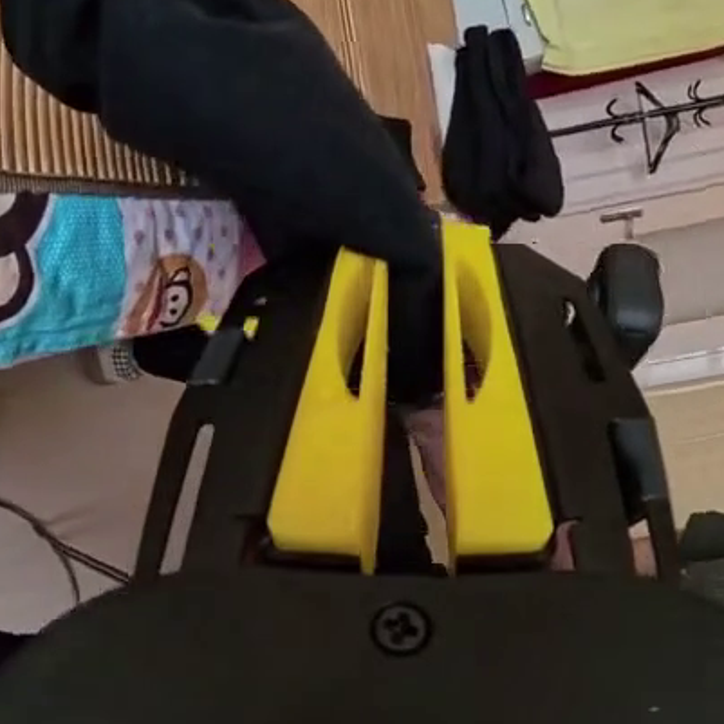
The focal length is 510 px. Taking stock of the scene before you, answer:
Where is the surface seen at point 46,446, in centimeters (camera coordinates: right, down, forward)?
(-56.5, 17.8, 84.0)

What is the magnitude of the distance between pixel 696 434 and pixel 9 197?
1661 mm

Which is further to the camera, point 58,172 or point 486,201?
point 486,201

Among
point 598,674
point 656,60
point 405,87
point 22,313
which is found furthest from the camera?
point 656,60

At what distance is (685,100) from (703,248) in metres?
0.743

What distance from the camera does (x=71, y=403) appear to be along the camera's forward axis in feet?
2.920

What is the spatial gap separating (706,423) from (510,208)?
1012 millimetres

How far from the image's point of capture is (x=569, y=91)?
7.009 ft

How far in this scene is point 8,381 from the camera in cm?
78.0

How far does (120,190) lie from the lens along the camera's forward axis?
0.295 metres

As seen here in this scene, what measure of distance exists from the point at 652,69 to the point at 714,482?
198.5 cm

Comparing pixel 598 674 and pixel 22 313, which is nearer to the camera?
pixel 598 674

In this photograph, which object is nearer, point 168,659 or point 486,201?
point 168,659

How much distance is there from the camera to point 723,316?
2179 mm

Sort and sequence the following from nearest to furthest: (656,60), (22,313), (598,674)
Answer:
(598,674) < (22,313) < (656,60)

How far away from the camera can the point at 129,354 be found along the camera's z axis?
89.1 centimetres

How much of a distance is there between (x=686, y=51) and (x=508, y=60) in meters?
1.614

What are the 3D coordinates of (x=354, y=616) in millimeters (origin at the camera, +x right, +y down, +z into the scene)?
(-1, 29, 57)

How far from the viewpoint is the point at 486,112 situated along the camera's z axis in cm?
89.7

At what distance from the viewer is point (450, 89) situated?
0.931 metres

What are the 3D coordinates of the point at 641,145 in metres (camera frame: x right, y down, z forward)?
(1.356, -0.995, 2.056)

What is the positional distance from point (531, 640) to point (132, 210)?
0.326 meters

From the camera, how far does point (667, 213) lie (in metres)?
2.097
